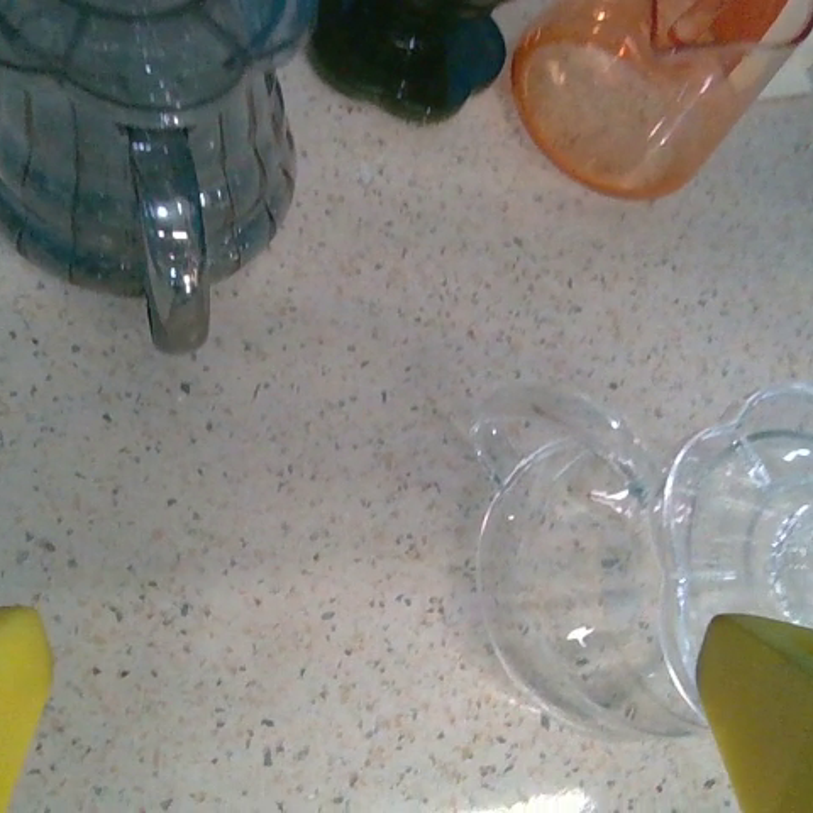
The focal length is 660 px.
The up/down offset of the jug at column 127, row 151 from the tool axis, in the tool frame, is 5.5 cm up.
The axial distance from the jaws to the jug at column 127, row 151 is 10.8 cm.
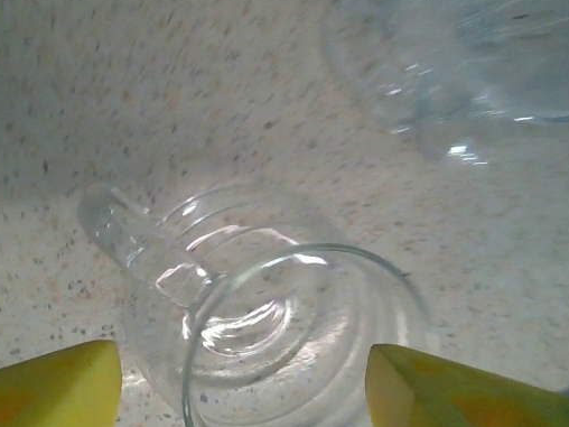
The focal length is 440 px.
The axial distance from the jaws to the jug at column 254, row 316 is 10.0 cm.
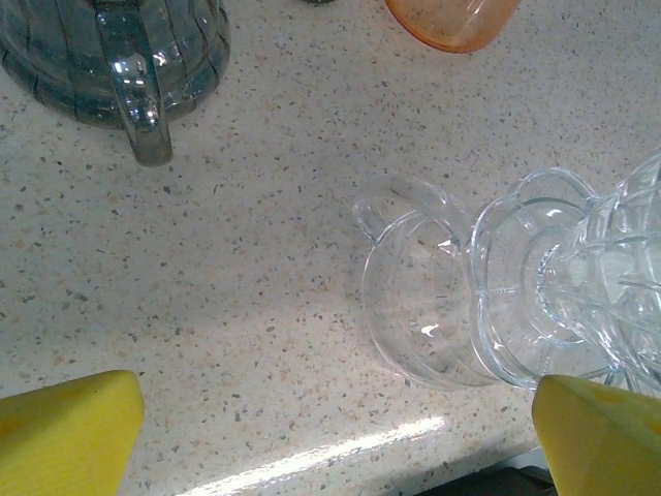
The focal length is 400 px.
The axial distance from the jaws to the jug at column 129, row 64 is 8.2 cm.
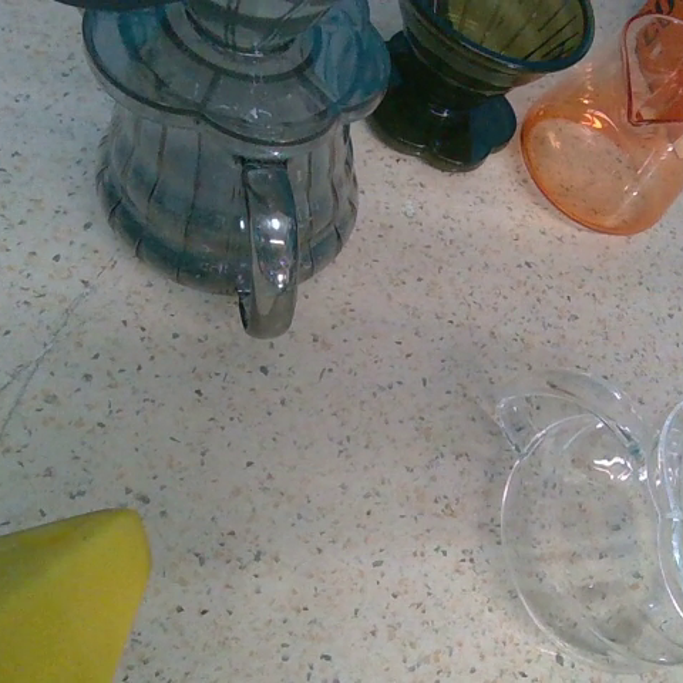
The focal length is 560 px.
The axial distance from the jaws to the jug at column 618, row 138 is 32.6 cm.
